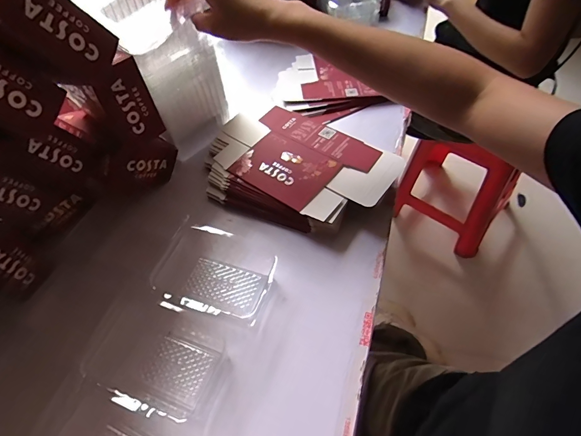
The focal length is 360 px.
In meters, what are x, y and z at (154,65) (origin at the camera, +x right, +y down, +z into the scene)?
(-0.154, -0.173, 0.408)

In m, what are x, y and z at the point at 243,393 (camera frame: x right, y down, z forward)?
(-0.044, 0.164, 0.339)

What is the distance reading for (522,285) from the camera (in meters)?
1.020

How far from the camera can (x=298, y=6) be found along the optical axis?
0.366m

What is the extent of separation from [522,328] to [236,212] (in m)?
0.911

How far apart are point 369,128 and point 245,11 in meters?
0.264

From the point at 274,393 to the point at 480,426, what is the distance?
190mm

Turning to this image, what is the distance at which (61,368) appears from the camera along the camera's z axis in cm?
35.4

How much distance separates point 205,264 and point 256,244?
6.3 cm

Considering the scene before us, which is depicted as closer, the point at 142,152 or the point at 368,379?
the point at 142,152

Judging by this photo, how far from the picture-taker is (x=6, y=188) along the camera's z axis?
1.177 feet

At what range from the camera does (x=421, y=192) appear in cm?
134.5

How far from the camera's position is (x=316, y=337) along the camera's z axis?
36.7 cm

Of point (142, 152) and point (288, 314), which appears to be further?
point (142, 152)

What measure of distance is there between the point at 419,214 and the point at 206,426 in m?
1.109

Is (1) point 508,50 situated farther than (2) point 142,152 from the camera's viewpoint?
Yes

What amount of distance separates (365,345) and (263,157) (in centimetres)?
25.5

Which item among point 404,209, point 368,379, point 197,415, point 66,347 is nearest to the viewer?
point 197,415

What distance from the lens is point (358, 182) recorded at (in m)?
0.433

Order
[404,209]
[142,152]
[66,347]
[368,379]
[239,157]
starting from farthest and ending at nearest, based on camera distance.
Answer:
[404,209]
[368,379]
[239,157]
[142,152]
[66,347]

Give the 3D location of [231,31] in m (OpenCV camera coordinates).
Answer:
(-0.061, -0.195, 0.376)

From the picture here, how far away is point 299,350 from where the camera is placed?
360 millimetres

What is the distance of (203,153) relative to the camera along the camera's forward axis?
0.505 meters
